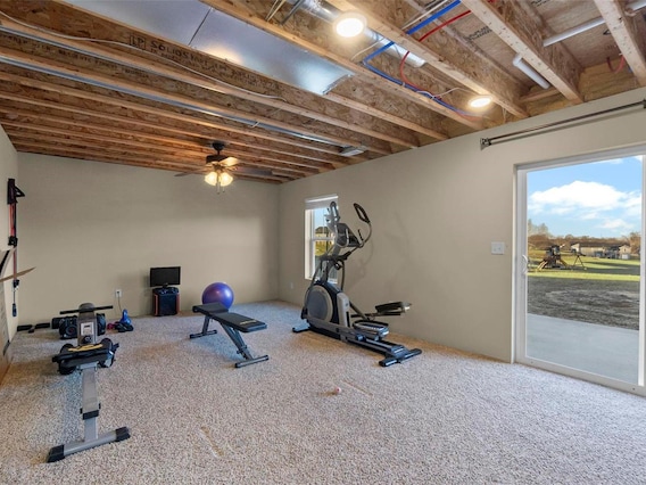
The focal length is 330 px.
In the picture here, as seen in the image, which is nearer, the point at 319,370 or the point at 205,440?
the point at 205,440

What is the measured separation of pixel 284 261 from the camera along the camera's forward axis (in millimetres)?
6825

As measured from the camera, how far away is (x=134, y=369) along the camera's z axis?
320 cm

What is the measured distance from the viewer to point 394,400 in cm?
264

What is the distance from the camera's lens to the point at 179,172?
5734 mm

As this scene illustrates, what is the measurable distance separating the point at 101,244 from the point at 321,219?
3.65m

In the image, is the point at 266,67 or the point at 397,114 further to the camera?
the point at 397,114

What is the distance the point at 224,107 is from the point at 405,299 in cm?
317

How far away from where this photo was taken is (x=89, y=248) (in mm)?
5046

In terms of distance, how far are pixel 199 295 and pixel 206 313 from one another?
2.14 metres

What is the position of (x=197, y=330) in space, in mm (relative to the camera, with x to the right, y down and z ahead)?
(-1740, 1218, 4561)

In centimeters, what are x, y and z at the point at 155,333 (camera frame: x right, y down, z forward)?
(-226, 122, 443)

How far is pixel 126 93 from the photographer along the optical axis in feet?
9.49

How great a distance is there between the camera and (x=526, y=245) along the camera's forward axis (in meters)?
3.45

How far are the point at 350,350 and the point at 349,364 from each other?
1.49ft

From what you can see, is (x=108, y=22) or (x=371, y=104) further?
(x=371, y=104)

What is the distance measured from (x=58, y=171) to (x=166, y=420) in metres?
4.40

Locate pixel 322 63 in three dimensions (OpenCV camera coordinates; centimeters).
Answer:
(-1, -126, 234)

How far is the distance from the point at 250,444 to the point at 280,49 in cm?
253

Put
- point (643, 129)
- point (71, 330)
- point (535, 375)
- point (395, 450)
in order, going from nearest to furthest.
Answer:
point (395, 450) < point (643, 129) < point (535, 375) < point (71, 330)

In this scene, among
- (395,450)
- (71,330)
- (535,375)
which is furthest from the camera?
(71,330)

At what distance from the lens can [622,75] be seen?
2.75 m

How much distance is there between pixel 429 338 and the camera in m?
4.15
